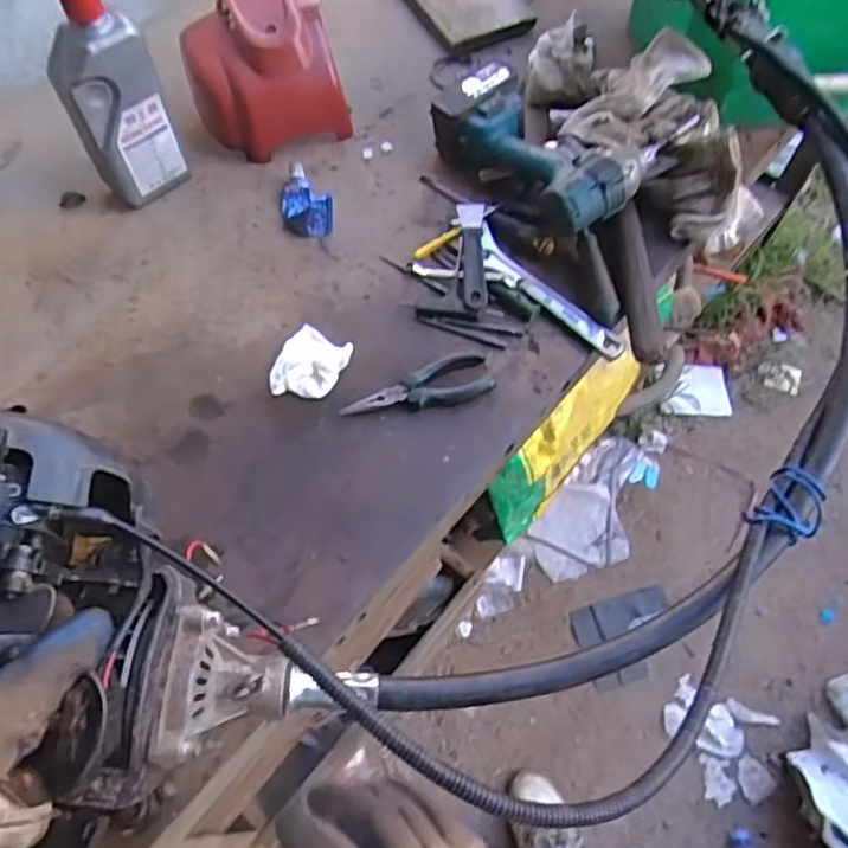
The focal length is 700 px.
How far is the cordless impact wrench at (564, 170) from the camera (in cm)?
83.1
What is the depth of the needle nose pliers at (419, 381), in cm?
70.2
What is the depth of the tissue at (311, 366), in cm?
71.6
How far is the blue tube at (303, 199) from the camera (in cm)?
82.2
